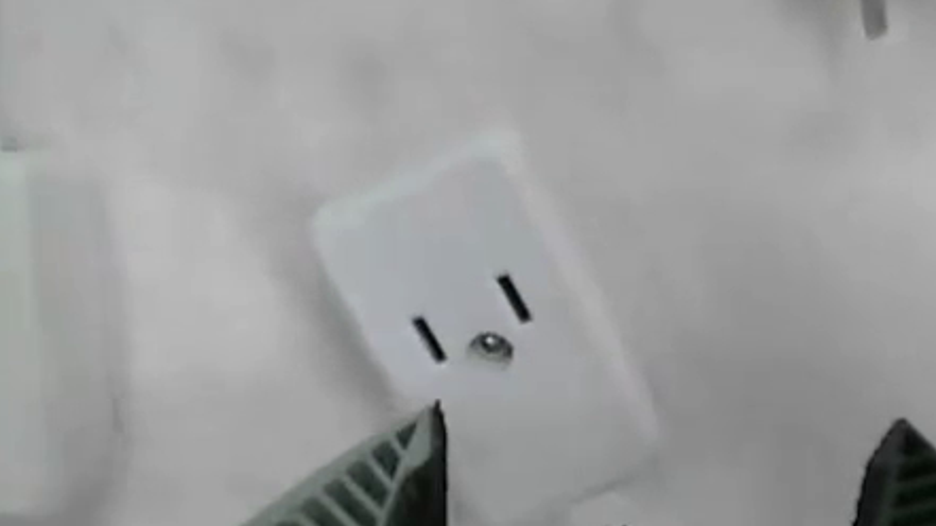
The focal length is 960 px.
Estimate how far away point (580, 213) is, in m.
0.12
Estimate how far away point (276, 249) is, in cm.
12.9
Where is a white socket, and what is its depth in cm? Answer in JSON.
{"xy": [491, 327], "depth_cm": 12.6}
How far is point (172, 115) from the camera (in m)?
0.13
